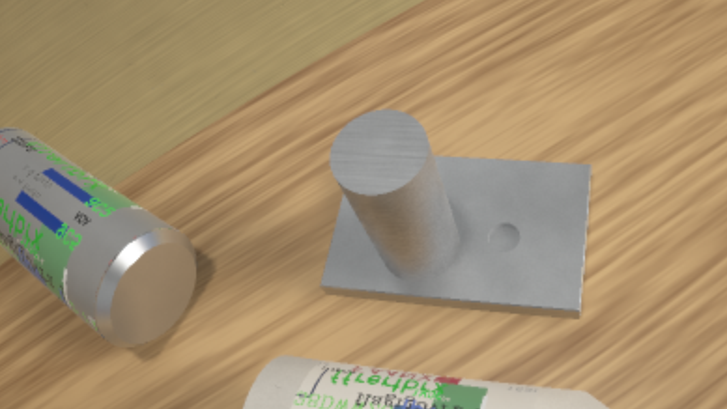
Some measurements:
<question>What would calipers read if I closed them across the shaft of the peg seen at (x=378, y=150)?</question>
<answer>Approx. 1.2 in</answer>
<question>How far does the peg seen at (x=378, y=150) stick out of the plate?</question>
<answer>Approx. 2.6 in</answer>
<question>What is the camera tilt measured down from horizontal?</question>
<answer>Approx. 57°</answer>
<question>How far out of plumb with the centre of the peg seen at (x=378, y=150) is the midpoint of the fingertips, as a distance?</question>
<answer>Approx. 3.7 in</answer>
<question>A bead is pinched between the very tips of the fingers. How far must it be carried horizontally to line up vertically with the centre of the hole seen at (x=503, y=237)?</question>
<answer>Approx. 3.6 in</answer>
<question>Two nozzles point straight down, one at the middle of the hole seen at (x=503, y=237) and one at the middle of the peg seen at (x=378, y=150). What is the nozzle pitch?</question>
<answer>Approx. 1.3 in</answer>
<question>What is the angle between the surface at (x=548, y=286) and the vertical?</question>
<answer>Approx. 90°</answer>
